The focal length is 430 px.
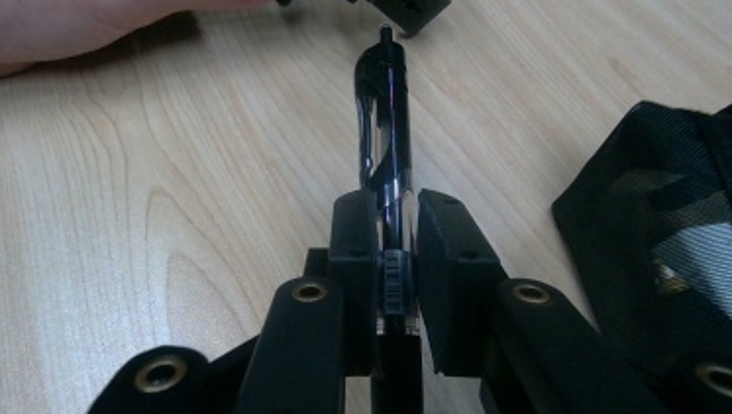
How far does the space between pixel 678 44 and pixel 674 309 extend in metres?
0.187

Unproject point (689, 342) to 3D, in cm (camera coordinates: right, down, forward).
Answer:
(7.4, 3.1, 10.0)

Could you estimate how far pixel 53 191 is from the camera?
0.156 meters

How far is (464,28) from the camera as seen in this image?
0.222 metres

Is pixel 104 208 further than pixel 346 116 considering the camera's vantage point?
No

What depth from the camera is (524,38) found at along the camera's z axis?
222 millimetres

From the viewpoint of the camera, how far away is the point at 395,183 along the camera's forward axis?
0.112 meters

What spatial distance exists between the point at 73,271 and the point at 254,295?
6.3 cm

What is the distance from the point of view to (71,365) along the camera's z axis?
0.129m

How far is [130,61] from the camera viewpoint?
19.0 centimetres

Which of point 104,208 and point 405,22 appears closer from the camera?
point 104,208

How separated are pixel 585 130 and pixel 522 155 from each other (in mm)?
36

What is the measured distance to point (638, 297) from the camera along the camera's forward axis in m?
0.126

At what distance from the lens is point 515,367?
6.4 centimetres

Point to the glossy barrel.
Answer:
(399, 132)

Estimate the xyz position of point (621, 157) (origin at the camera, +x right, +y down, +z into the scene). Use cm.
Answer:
(7.4, -1.4, 12.6)

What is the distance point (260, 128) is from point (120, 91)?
0.065 meters

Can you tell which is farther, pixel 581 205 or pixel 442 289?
pixel 581 205
